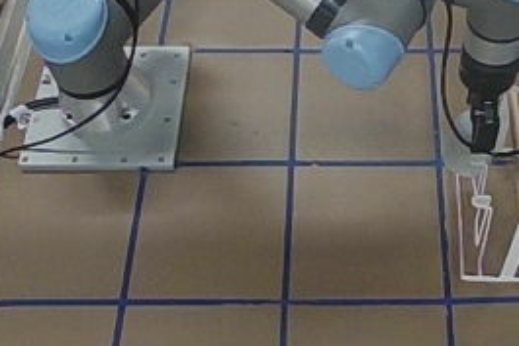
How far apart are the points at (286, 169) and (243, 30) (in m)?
0.311
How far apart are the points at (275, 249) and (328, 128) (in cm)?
23.8
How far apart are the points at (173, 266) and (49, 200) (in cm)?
23.9
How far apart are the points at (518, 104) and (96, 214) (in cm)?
66.9
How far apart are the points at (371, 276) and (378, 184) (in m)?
0.161
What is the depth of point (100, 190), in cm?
116.0
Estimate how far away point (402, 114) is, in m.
1.228
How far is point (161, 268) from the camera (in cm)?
109.2
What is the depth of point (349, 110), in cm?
123.1
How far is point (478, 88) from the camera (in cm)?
90.7
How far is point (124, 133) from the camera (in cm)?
119.0
